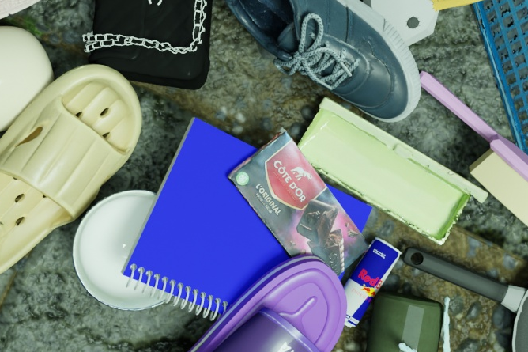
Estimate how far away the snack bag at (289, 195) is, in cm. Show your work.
Edge pixels: (255, 151), (346, 269)
Real size ≈ 14.7 cm
Size in the image = √((346 − 255)² + (269 − 151)²) = 149 px
Focal length ≈ 730 px
Distance = focal length × real size ÷ size in the image = 730 × 14.7 ÷ 149 = 72.0 cm
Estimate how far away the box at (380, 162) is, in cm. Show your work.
Edge pixels: (307, 127), (458, 217)
Real size ≈ 18.0 cm
Size in the image = √((458 − 307)² + (217 − 127)²) = 176 px
Distance = focal length × real size ÷ size in the image = 730 × 18.0 ÷ 176 = 74.7 cm
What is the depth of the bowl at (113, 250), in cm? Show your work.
Edge pixels: (124, 191), (124, 310)
Real size ≈ 11.9 cm
Size in the image = 310 − 191 = 119 px
Distance = focal length × real size ÷ size in the image = 730 × 11.9 ÷ 119 = 73.0 cm
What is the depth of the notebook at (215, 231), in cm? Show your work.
Edge pixels: (253, 146), (180, 305)
Real size ≈ 17.4 cm
Size in the image = √((253 − 180)² + (305 − 146)²) = 175 px
Distance = focal length × real size ÷ size in the image = 730 × 17.4 ÷ 175 = 72.6 cm
